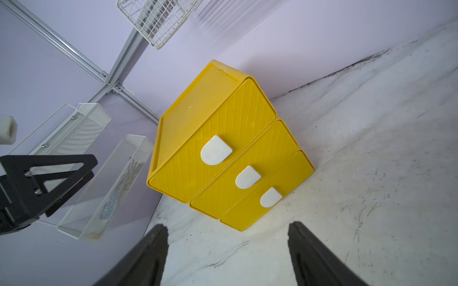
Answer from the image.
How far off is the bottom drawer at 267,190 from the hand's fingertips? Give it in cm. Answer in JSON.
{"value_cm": 20.5}
